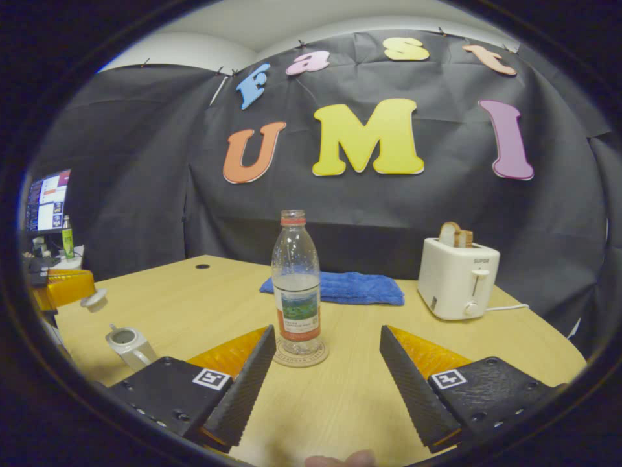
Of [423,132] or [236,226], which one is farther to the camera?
[236,226]

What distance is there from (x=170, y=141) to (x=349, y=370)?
139.9 cm

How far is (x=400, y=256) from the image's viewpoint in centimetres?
55.1

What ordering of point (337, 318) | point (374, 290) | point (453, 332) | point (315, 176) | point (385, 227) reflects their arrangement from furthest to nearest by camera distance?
point (315, 176)
point (385, 227)
point (374, 290)
point (337, 318)
point (453, 332)

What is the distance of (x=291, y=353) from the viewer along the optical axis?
0.259 metres

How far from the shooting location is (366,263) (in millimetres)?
601

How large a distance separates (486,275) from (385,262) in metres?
0.328

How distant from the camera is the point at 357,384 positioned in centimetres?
18.9

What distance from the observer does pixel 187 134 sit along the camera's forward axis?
3.282 ft

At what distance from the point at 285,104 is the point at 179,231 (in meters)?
0.920

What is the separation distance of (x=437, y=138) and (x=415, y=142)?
0.071 m

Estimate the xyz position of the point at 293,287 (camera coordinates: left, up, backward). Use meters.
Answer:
(0.021, -0.072, -0.238)

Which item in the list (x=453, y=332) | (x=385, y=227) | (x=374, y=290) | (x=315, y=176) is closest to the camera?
(x=453, y=332)

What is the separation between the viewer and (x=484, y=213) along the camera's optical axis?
1.329 ft

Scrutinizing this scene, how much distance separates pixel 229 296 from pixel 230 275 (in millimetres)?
179

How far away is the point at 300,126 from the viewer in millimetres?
699

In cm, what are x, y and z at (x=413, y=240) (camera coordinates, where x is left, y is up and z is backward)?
(-28.2, -2.2, -52.3)

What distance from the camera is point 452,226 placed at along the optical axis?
37.7 cm

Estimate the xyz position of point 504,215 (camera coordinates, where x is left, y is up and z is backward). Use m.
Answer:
(-0.507, 0.060, -0.369)

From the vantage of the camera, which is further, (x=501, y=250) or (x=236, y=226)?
(x=236, y=226)

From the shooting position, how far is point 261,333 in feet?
0.423

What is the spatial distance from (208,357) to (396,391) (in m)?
0.224
